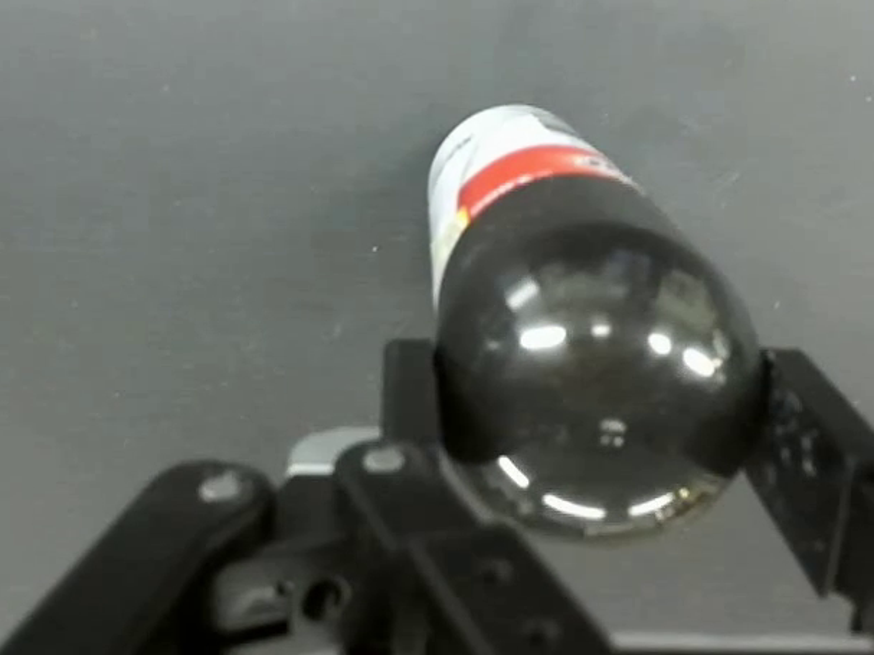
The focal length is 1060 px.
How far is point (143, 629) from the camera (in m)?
0.093
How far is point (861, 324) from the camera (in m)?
0.348
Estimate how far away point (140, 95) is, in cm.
32.9
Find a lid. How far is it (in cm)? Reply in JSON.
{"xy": [599, 351], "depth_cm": 15.0}
